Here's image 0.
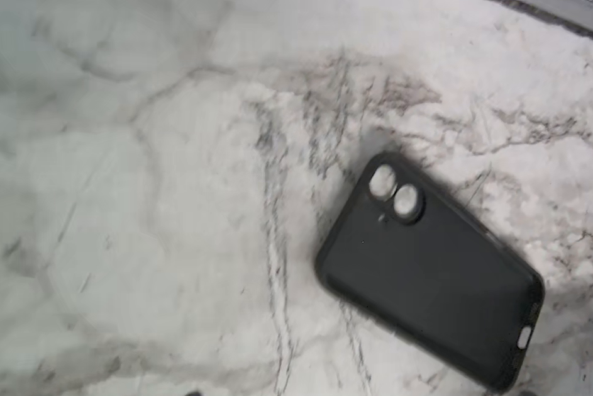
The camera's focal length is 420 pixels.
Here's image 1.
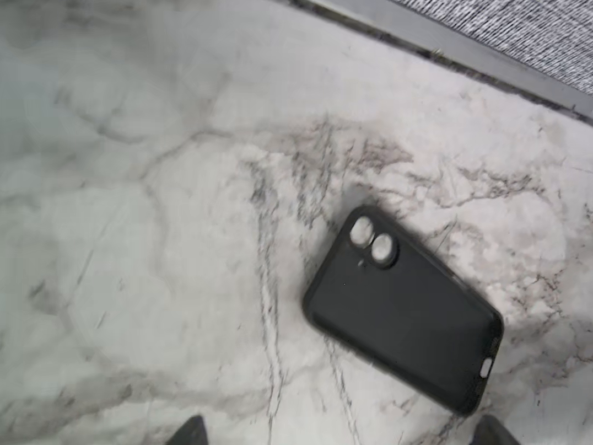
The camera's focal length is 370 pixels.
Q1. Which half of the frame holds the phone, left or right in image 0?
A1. right

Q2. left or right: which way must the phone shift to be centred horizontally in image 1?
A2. left

